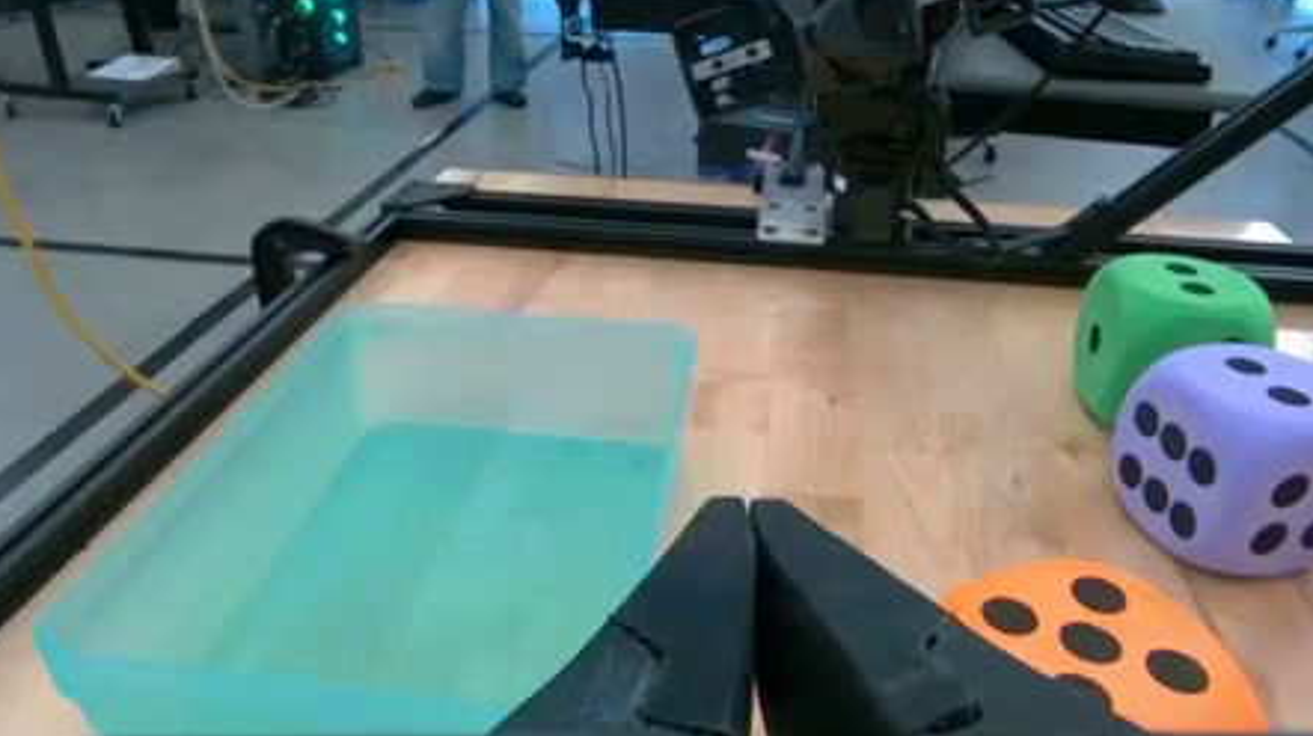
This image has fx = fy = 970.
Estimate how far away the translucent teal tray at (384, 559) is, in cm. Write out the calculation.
Physical span ≈ 21.4 cm
Edge pixels: (135, 522), (663, 522)
Apparent span = 663 - 135 = 528 px
Distance = focal length * physical span / apparent span = 970 * 21.4 / 528 = 39.3 cm
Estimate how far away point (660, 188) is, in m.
0.833
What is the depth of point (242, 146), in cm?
360.1
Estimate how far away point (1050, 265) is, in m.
0.687
